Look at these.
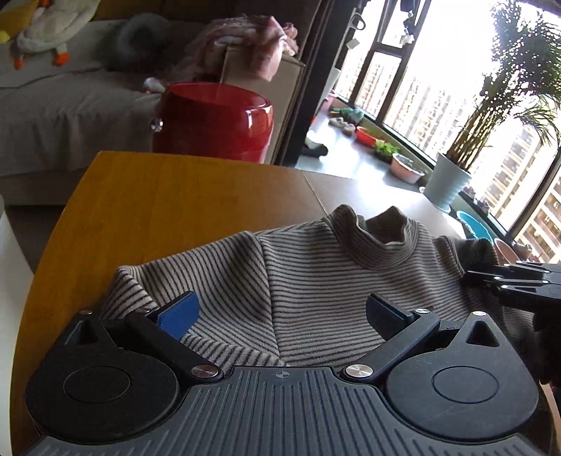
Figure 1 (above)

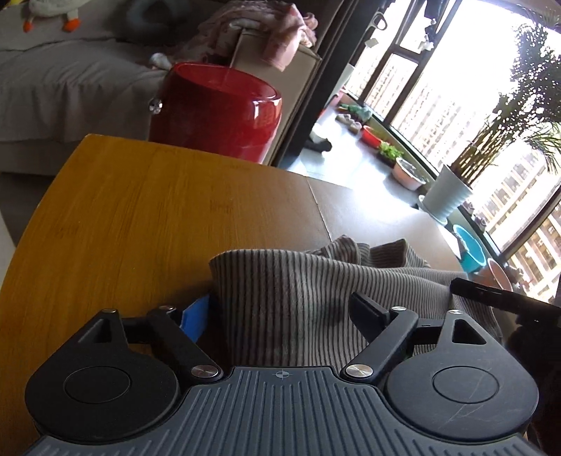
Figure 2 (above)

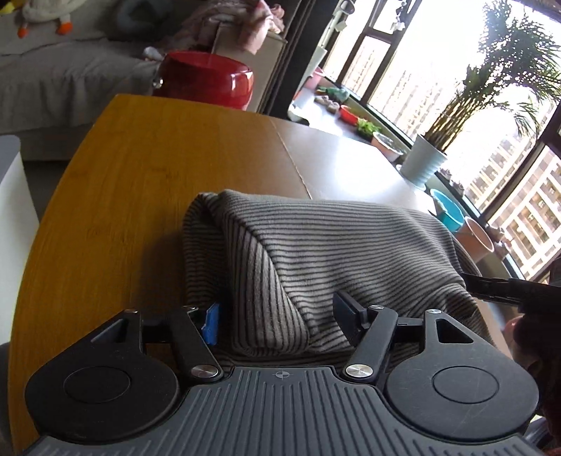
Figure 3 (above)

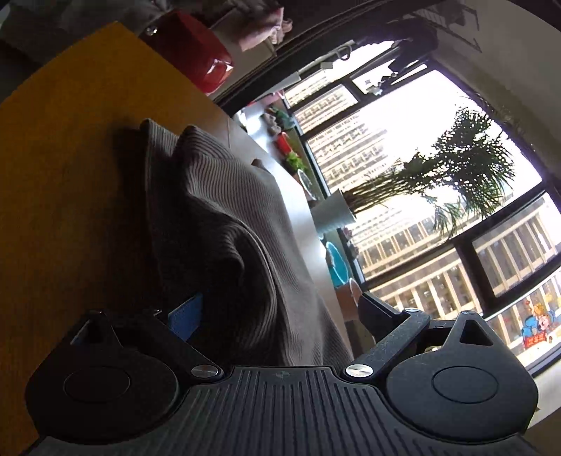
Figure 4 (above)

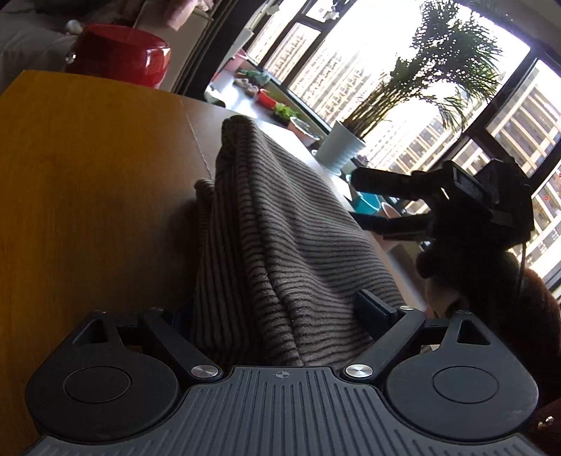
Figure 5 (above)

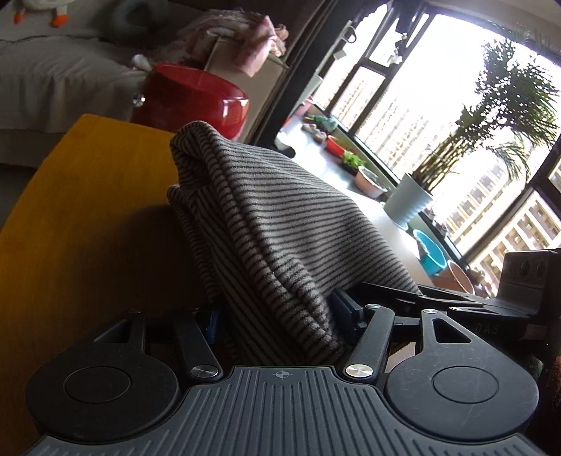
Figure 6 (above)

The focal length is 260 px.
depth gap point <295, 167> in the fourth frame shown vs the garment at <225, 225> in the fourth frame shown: 247 cm
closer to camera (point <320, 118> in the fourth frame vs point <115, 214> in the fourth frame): point <115, 214> in the fourth frame
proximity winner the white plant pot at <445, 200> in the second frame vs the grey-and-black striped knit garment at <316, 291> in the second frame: the grey-and-black striped knit garment
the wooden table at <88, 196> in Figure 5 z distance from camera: 16 cm
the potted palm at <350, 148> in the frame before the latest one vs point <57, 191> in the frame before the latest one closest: point <57, 191> in the frame before the latest one
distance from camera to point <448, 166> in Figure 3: 191 cm
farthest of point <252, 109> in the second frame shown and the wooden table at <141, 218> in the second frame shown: point <252, 109> in the second frame shown
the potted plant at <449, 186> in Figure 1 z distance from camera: 160 cm
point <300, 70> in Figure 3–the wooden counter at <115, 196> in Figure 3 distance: 145 cm
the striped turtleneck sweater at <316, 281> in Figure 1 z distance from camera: 19 cm
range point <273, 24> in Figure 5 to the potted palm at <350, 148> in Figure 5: 268 cm
